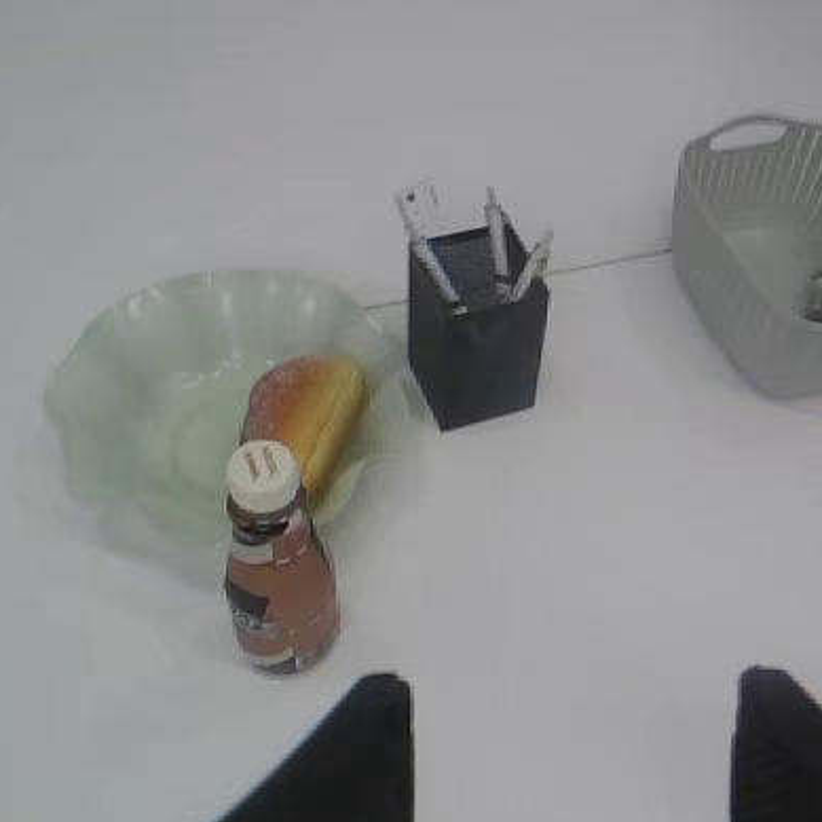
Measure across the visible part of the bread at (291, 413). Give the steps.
Physical size ≈ 6.5 cm
Edge pixels: (250, 394), (347, 440)
Size in pixels = √((347 - 250)² + (440 - 394)²) = 107 px
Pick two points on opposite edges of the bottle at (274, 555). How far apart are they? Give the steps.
Physical size ≈ 4.7 cm
Edge pixels: (227, 566), (322, 546)
Size in pixels = √((322 - 227)² + (566 - 546)²) = 97 px
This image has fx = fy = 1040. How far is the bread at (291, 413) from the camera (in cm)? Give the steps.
Depth = focal length × physical size / size in pixels = 1040 × 6.5 / 107 = 63.2 cm
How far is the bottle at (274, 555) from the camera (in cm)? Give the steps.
Depth = focal length × physical size / size in pixels = 1040 × 4.7 / 97 = 50.4 cm
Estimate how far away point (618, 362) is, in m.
0.770
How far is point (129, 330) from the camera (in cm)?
67.5
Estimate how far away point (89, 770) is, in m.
0.557
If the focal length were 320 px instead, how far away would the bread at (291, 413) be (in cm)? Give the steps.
Depth = focal length × physical size / size in pixels = 320 × 6.5 / 107 = 19.4 cm
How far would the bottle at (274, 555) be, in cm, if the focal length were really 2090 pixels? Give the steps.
Depth = focal length × physical size / size in pixels = 2090 × 4.7 / 97 = 101.3 cm
